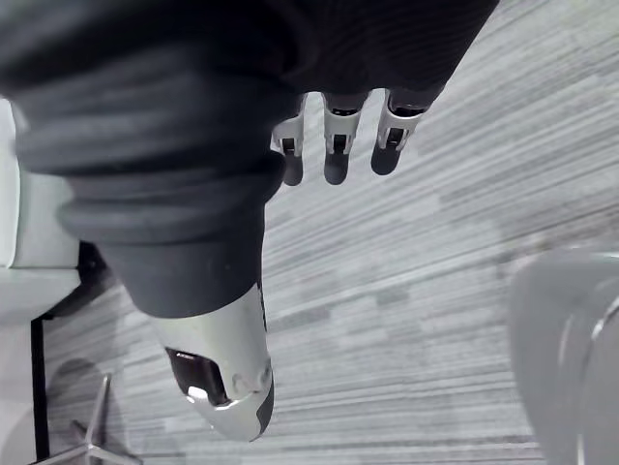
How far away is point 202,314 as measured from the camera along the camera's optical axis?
6.5 cm

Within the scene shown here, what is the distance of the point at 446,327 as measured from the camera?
0.512 m

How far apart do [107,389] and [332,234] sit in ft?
3.543

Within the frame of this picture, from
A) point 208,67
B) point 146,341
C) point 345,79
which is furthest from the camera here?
point 146,341

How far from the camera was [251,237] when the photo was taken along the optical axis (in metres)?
0.066

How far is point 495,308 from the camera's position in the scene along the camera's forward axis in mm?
475

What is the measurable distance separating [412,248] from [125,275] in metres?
0.549

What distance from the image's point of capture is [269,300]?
0.729m

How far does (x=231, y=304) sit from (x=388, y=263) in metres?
0.543

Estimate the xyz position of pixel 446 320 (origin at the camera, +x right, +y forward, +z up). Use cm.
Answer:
(25.6, 51.3, -13.6)

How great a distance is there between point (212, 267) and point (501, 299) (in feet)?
1.780

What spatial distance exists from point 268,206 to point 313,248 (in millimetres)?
182

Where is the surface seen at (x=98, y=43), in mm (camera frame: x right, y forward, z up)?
(-24, 34, 24)

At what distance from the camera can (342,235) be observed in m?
0.633

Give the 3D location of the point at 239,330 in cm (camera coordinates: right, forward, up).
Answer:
(-1.5, 7.0, -2.1)

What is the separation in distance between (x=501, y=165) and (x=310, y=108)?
43.8 centimetres

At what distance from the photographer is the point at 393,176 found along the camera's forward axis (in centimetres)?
58.8

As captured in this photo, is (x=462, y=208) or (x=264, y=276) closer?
(x=462, y=208)

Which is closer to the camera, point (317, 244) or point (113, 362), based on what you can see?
point (317, 244)

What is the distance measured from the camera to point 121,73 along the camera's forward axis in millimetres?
39

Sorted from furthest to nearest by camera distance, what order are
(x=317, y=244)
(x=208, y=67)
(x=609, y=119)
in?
(x=317, y=244) > (x=609, y=119) > (x=208, y=67)

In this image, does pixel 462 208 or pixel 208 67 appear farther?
pixel 462 208

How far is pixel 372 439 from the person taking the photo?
0.558m
